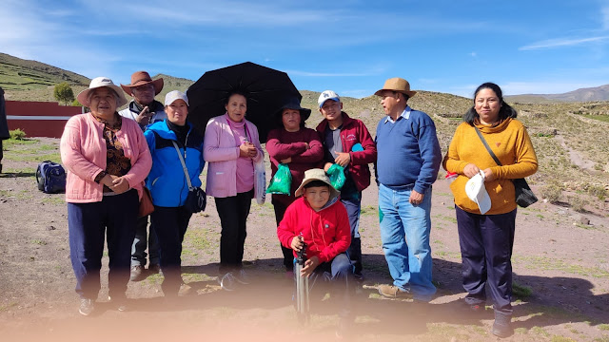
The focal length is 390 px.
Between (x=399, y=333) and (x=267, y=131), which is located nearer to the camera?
(x=399, y=333)

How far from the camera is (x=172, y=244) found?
12.8ft

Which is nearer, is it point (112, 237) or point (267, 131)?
point (112, 237)

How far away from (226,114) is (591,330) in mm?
4077

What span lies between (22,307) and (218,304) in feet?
6.00

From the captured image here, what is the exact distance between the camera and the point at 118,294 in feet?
12.3

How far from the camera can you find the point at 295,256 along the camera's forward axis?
11.6ft

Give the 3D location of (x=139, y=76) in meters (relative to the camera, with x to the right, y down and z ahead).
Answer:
(-1.88, -1.08, 4.48)

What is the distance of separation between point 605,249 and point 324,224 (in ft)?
20.3

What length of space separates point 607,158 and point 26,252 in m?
27.3

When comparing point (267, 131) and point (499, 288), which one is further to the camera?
point (267, 131)

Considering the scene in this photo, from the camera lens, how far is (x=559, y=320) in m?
3.82

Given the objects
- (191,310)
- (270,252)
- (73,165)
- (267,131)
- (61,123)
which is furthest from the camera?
(61,123)

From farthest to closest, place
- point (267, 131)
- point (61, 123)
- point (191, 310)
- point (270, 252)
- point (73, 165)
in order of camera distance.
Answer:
1. point (61, 123)
2. point (270, 252)
3. point (267, 131)
4. point (191, 310)
5. point (73, 165)

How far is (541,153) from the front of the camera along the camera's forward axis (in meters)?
23.6

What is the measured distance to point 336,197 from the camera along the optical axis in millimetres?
3623

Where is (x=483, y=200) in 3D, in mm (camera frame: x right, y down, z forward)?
(1526, 255, 3346)

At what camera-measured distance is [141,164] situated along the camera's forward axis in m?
3.56

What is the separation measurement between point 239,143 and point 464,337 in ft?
9.16

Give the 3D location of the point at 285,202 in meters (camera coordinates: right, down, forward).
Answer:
(-0.20, 0.35, 4.27)

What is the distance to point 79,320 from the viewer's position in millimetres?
3559

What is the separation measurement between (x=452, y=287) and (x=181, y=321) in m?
3.07

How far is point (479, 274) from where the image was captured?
12.4ft
